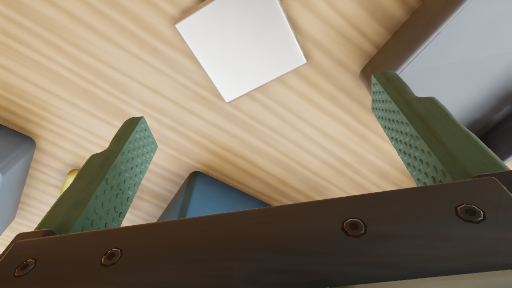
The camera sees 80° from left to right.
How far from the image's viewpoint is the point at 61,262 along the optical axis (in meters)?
0.067

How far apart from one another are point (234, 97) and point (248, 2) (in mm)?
87

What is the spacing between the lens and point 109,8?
26.2 centimetres

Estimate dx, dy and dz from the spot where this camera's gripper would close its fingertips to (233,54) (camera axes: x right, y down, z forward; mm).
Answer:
(-20, -65, 123)

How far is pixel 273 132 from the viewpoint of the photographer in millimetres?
332

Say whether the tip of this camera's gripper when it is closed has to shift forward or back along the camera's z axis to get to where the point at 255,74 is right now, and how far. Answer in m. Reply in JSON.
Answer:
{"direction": "forward", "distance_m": 0.134}

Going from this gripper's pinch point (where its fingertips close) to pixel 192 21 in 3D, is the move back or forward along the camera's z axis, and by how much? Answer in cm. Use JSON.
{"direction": "forward", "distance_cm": 10.8}

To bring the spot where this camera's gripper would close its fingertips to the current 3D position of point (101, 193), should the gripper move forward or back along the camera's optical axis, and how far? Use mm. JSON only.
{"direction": "back", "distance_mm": 40}

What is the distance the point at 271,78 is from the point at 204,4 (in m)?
0.086

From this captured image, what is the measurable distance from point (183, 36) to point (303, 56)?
0.108 metres

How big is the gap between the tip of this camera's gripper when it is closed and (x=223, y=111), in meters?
0.170

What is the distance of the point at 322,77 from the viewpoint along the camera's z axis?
0.970ft

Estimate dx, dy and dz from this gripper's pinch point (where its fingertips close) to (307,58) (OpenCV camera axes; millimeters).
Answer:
(48, -64, 133)

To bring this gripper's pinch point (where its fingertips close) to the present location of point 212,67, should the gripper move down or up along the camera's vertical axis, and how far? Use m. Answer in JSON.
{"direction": "up", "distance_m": 0.055}

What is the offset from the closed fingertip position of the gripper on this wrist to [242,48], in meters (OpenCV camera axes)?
(-0.012, -0.070, 0.120)

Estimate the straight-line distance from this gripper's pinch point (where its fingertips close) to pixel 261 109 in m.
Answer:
0.166

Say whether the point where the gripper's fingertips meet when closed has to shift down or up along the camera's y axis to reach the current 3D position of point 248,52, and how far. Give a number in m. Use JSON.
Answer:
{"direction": "up", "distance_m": 0.067}

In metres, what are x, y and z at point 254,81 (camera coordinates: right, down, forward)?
(-0.001, -0.059, 0.290)

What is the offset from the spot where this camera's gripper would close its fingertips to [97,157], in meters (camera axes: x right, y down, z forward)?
(-0.066, 0.021, -0.026)

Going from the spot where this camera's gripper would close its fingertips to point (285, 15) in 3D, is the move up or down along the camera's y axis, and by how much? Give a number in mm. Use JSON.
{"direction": "up", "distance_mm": 93}
